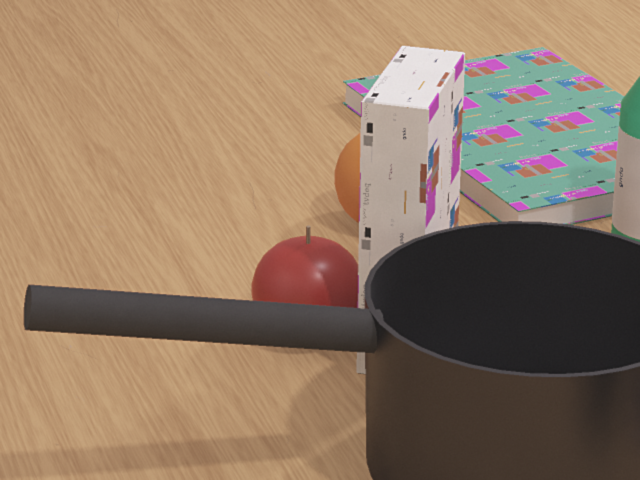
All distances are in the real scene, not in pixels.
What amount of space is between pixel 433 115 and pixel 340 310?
0.14 m

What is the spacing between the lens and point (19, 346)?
1.20 metres

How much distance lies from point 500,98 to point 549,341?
1.242 feet

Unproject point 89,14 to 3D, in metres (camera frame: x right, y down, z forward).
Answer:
(-0.185, -0.181, 1.703)

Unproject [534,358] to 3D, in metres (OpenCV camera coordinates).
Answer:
(0.117, 0.065, 1.158)

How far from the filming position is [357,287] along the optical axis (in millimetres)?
1184

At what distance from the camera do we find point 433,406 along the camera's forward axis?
39.56 inches

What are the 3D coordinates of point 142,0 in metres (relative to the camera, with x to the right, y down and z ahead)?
(-0.145, -0.195, 1.735)

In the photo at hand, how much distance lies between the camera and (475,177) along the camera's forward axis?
1.37m

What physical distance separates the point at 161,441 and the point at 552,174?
38.8 cm

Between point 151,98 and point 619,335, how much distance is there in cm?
52.0

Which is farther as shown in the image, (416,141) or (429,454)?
(416,141)

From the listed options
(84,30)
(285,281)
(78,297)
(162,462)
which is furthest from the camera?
(84,30)

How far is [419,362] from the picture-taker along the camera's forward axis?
39.40 inches

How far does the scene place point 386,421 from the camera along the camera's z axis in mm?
1039

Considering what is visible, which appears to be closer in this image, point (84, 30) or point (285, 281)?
point (285, 281)

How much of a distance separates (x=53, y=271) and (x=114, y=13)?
46.7cm

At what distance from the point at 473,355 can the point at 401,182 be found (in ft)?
0.35

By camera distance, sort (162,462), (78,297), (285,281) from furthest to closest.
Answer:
(285,281) → (162,462) → (78,297)

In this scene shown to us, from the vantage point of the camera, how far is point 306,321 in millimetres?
1019

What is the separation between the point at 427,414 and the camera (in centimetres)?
100.9

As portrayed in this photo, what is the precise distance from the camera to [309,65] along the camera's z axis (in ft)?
5.26

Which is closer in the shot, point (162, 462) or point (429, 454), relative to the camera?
point (429, 454)
